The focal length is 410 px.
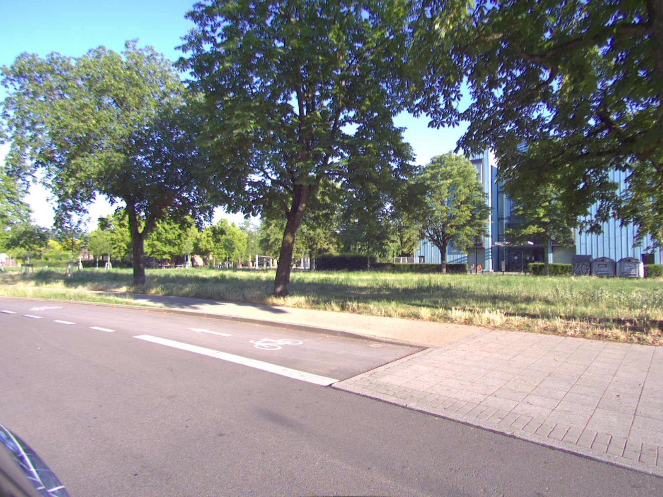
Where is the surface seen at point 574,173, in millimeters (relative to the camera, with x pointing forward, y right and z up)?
(11837, 7172, 2135)

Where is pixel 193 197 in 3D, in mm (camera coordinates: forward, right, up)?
(19574, -6393, 2306)

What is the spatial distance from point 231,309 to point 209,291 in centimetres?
406

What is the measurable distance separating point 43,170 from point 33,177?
1.98ft

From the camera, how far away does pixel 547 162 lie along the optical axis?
1118 cm

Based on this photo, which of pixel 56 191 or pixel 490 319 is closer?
pixel 490 319

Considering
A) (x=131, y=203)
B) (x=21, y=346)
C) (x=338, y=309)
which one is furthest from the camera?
(x=131, y=203)

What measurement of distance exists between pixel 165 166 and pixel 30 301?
24.7 feet

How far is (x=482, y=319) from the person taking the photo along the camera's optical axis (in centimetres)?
817

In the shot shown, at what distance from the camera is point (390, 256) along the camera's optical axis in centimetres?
5083

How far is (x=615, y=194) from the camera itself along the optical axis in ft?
39.2

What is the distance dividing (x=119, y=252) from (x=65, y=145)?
68541mm

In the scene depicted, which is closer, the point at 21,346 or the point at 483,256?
the point at 21,346

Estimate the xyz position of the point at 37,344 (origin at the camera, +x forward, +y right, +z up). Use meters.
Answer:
(7.55, -5.18, -1.65)

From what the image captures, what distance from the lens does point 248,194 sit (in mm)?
12883

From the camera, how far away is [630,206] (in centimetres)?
1171

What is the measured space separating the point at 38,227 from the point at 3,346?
111ft

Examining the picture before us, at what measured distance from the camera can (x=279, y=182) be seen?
15.1 m

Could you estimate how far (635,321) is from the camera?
6932mm

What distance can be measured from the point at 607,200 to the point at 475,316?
665 cm

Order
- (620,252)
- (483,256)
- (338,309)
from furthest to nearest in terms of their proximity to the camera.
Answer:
(483,256)
(620,252)
(338,309)

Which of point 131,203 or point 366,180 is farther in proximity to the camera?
point 131,203

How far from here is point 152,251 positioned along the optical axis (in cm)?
7175
